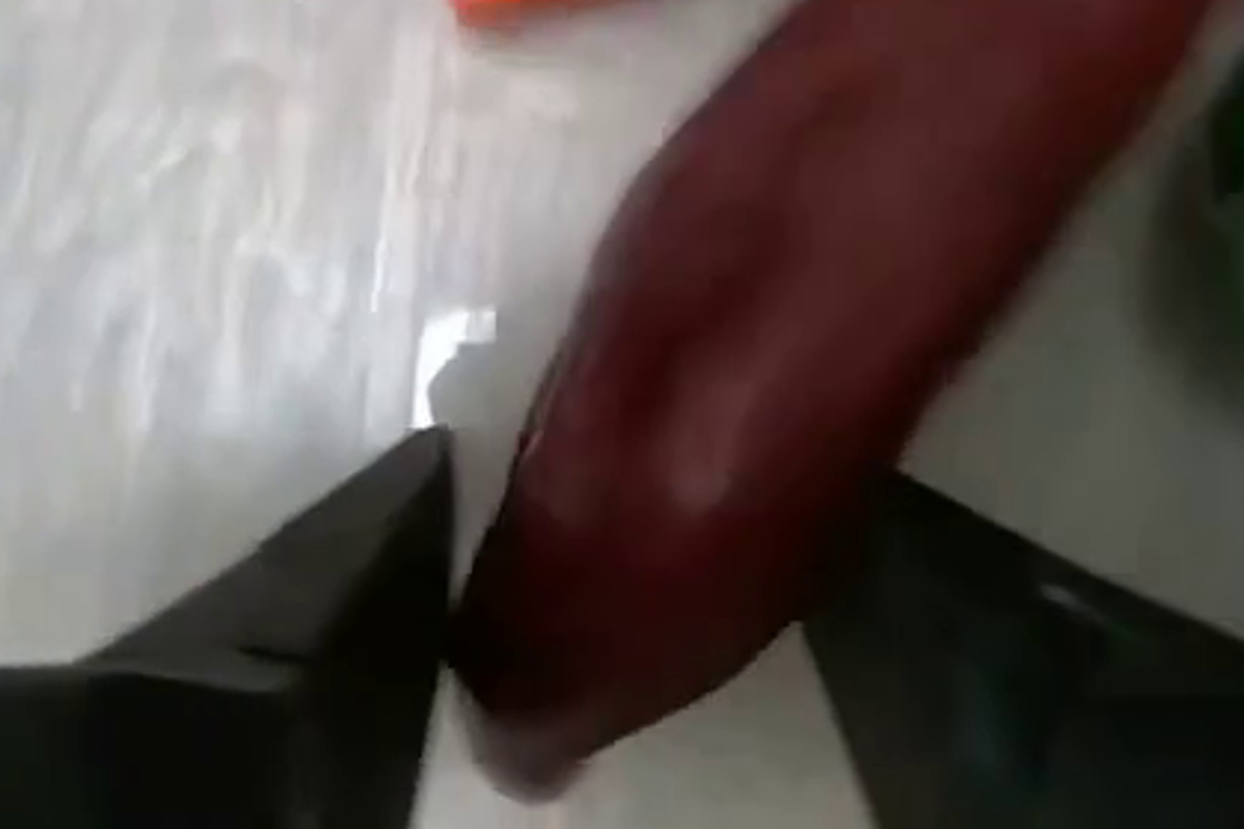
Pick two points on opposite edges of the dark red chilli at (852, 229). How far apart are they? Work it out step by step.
Physical span: about 3.1 cm
Edge pixels: (690, 117), (988, 323)
Span in pixels = sqrt((988 - 690)^2 + (323 - 117)^2) = 362 px
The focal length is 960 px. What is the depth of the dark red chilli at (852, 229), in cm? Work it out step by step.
Depth = focal length * physical span / span in pixels = 960 * 3.1 / 362 = 8.2 cm
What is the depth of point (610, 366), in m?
0.085
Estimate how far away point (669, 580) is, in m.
0.081
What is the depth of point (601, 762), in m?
0.111
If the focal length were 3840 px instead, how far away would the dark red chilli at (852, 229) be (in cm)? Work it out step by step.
Depth = focal length * physical span / span in pixels = 3840 * 3.1 / 362 = 32.9 cm
